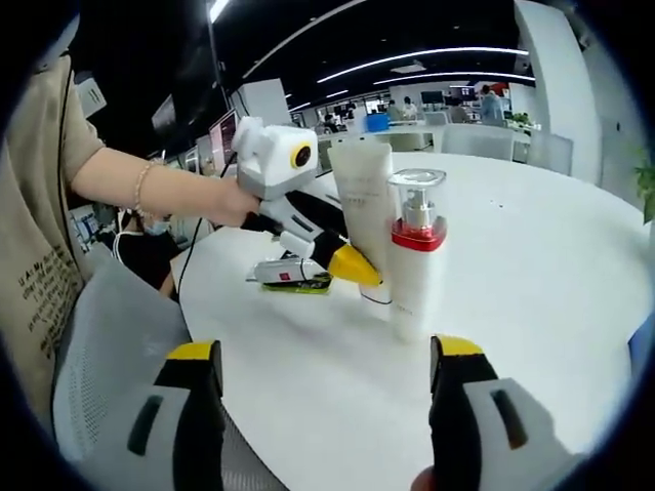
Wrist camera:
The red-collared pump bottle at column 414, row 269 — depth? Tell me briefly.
149 millimetres.
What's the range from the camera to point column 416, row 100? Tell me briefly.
Looks like 4039 millimetres.
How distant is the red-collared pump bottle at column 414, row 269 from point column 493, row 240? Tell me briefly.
About 264 millimetres, straight-line.
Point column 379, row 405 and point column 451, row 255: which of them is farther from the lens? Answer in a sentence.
I'd go with point column 451, row 255.
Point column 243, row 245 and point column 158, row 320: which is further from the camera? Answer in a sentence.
Point column 243, row 245 is more distant.
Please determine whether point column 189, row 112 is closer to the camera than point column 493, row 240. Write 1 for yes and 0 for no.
0
